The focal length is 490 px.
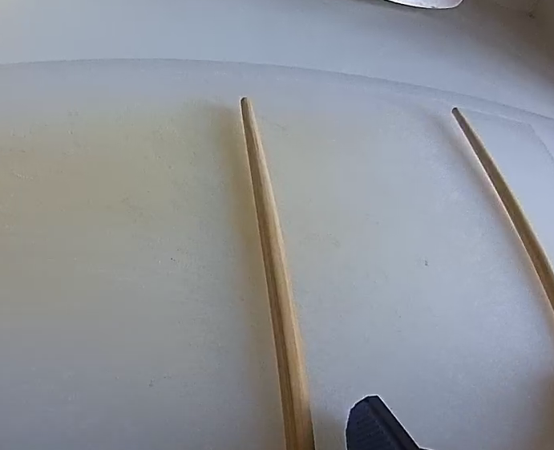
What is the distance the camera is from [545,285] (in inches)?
6.76

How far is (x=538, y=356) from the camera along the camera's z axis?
14.9 centimetres

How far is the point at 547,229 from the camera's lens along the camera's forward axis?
194 mm

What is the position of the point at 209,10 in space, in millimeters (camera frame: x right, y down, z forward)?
(-35, -132, 280)

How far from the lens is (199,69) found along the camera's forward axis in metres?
0.212

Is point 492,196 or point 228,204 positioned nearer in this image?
point 228,204

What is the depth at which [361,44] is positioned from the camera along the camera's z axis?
285 millimetres

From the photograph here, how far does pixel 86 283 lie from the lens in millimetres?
130

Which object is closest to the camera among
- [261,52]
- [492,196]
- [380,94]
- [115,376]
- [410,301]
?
[115,376]

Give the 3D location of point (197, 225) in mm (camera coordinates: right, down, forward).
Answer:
(-25, 0, 152)

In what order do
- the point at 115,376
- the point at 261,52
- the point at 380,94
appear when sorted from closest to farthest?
the point at 115,376
the point at 380,94
the point at 261,52

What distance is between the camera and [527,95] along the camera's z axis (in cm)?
30.3

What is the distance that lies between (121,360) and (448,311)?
102mm

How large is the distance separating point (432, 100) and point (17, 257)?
20.4 cm

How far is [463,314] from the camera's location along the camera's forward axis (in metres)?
0.153

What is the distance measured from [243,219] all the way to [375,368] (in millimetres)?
62

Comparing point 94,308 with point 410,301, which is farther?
point 410,301

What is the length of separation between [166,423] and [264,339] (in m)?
0.035

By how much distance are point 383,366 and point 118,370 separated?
0.073 m

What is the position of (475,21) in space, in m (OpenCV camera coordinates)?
(0.182, -0.175, 0.381)

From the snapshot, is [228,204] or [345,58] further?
[345,58]

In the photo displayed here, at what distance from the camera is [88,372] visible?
113 mm

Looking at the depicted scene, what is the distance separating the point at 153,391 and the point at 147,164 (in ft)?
0.272
